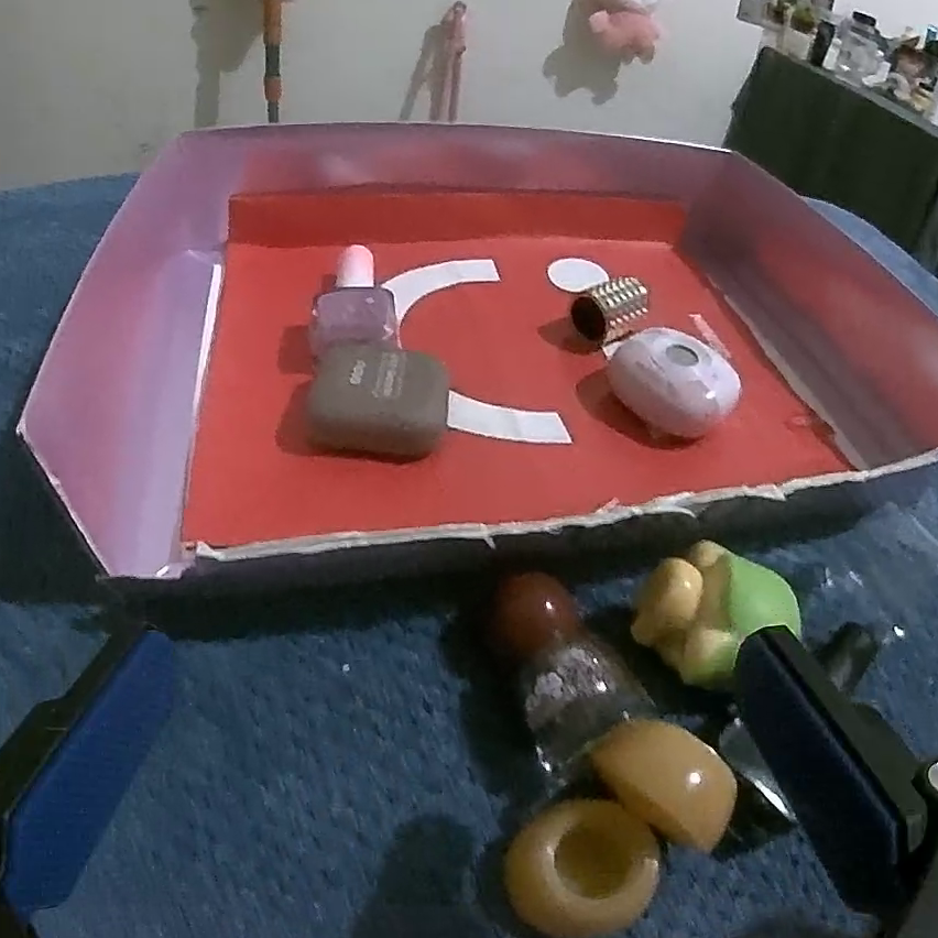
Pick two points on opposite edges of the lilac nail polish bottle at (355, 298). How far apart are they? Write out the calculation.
Real span ≈ 3.2 cm
Endpoints: (313, 307), (389, 291)
Span in the image = √((389 - 313)² + (307 - 291)²) = 78 px
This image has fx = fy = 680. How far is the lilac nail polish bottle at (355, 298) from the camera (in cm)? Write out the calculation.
Depth = focal length · real span / span in the image = 680 · 3.2 / 78 = 27.9 cm
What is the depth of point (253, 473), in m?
0.220
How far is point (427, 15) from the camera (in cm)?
123.5
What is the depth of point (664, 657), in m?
0.174
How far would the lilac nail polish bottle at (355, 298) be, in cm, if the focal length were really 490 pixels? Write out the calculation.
Depth = focal length · real span / span in the image = 490 · 3.2 / 78 = 20.1 cm
